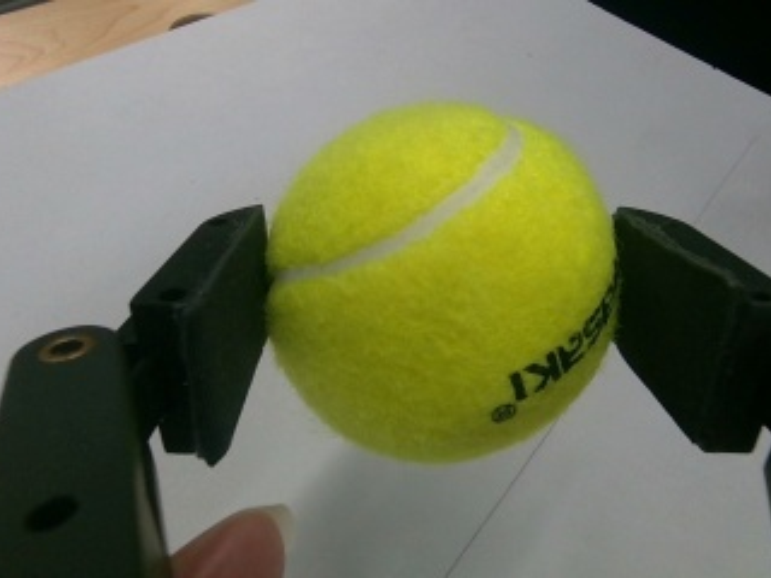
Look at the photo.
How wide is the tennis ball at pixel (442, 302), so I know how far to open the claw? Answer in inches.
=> 2.1 in.
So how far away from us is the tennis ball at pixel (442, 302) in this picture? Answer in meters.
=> 0.067 m.
